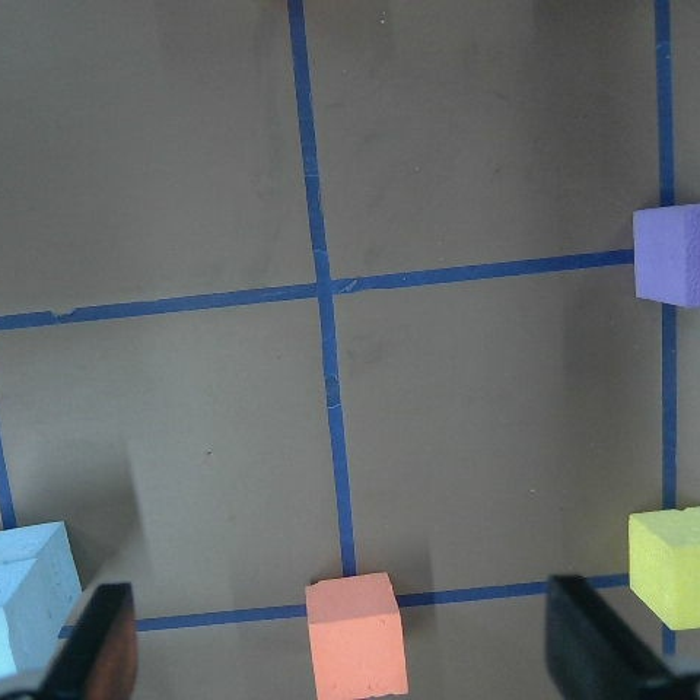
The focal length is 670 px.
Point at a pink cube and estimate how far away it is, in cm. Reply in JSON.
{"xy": [356, 627], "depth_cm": 44.4}
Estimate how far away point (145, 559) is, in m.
0.500
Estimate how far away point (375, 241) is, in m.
0.461
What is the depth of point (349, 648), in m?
0.446
